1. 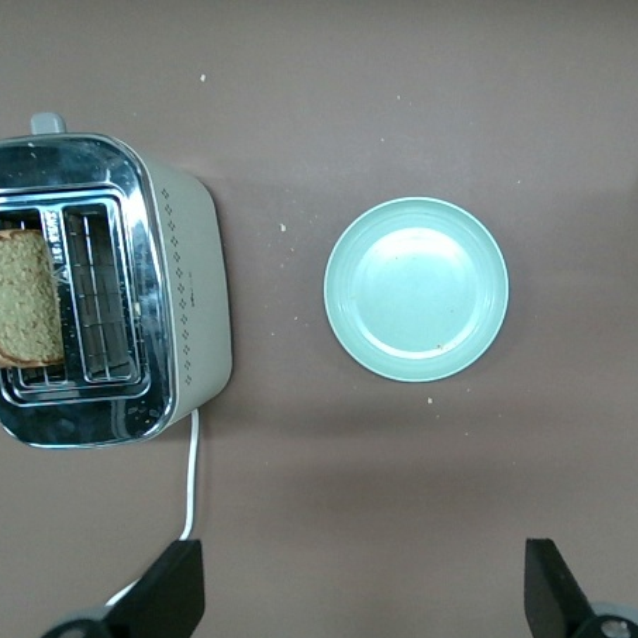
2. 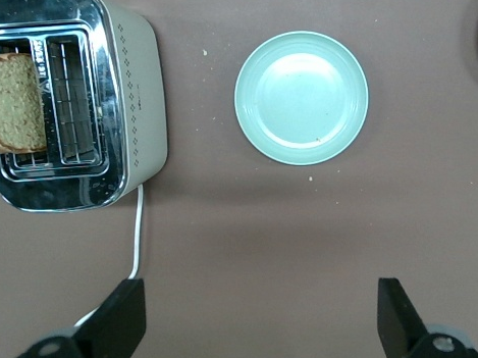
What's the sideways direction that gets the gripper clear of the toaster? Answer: Right
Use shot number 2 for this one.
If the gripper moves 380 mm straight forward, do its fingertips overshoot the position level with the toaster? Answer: Yes
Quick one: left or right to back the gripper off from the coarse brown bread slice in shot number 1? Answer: Right
